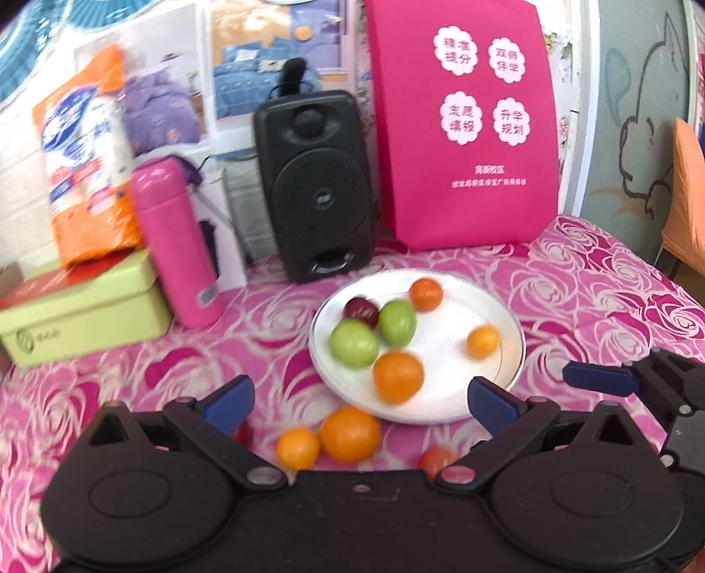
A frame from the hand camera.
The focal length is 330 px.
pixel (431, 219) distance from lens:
414 mm
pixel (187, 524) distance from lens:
40 mm
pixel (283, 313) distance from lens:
358 mm
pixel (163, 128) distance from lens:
338 mm
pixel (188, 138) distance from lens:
360 mm
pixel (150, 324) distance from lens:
313 mm
